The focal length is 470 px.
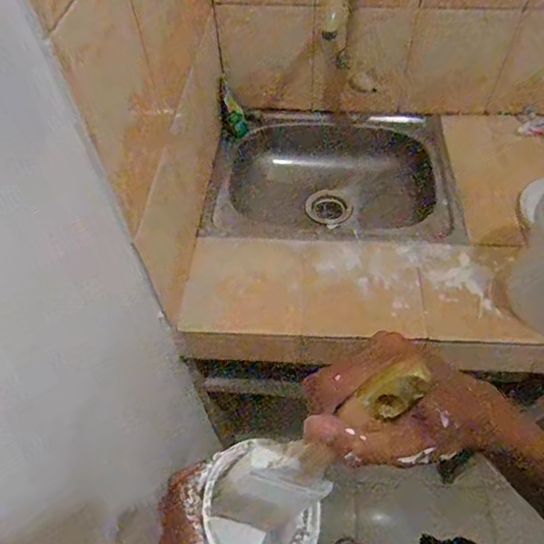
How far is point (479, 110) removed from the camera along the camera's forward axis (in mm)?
1065

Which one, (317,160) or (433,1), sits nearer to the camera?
(433,1)

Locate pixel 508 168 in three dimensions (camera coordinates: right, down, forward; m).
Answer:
(0.538, -0.235, 1.045)

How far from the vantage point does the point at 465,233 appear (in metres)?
0.85

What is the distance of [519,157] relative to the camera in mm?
1027

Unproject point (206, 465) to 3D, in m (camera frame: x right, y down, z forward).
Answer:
(-0.045, 0.134, 0.330)

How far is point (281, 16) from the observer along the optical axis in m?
0.96

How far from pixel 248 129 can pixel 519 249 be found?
25.12 inches

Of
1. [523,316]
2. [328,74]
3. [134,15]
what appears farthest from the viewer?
[328,74]

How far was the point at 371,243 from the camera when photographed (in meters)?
0.82

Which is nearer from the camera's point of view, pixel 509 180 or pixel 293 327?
pixel 293 327

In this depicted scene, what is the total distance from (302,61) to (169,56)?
280 millimetres

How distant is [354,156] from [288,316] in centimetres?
46.7

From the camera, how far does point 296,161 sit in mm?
1106

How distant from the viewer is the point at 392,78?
1.04 meters

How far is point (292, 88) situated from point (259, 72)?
82 millimetres

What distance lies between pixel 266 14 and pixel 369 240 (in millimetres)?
533

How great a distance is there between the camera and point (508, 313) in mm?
741

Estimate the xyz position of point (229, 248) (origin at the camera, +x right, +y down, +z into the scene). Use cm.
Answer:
(-7.7, -4.2, 85.4)

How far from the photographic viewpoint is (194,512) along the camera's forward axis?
0.31 m

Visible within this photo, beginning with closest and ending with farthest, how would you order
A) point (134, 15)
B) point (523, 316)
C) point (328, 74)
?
1. point (523, 316)
2. point (134, 15)
3. point (328, 74)

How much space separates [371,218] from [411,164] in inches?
5.80

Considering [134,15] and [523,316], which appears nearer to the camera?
[523,316]
